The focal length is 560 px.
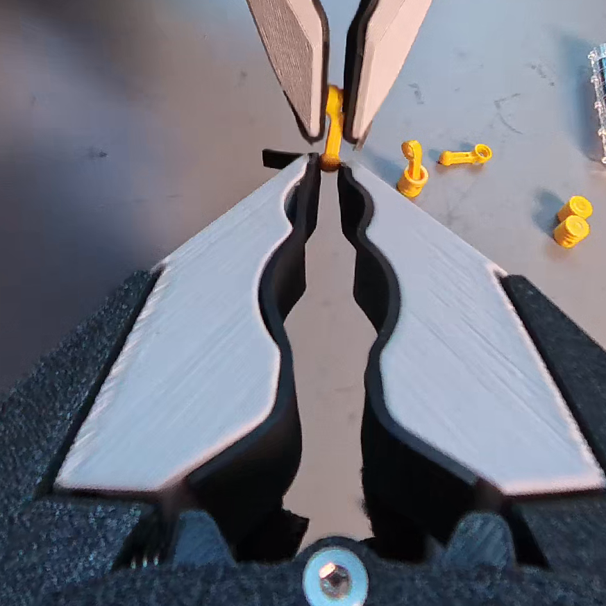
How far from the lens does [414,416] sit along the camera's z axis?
0.243 feet

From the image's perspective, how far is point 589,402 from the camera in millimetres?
74

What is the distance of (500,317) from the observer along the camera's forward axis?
8.7cm

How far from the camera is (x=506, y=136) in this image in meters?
0.23

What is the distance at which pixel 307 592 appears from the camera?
56mm

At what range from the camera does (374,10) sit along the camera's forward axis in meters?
0.12

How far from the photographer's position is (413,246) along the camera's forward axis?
10.2 cm

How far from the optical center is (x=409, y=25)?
12.7 centimetres

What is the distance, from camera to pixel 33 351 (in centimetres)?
17.8

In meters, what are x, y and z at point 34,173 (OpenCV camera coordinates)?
(-0.093, -0.047, 0.197)
